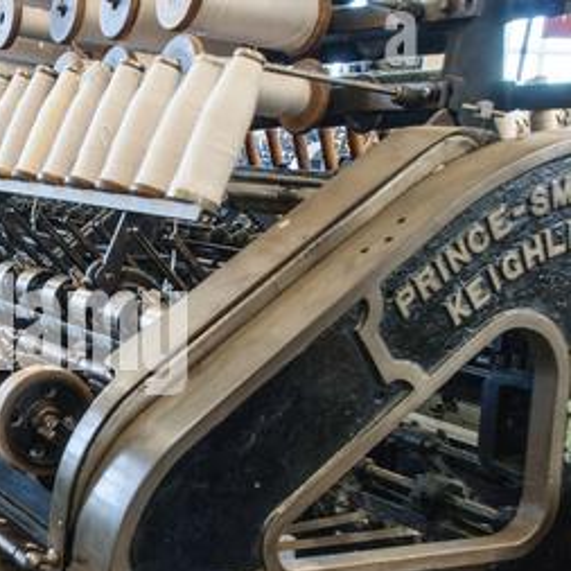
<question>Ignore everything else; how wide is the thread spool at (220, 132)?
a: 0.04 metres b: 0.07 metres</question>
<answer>b</answer>
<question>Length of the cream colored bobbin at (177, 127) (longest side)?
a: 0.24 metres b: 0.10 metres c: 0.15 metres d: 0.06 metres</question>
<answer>a</answer>
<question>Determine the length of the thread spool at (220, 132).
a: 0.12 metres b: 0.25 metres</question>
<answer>b</answer>
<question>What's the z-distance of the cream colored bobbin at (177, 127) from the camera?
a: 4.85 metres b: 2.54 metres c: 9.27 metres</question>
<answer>b</answer>
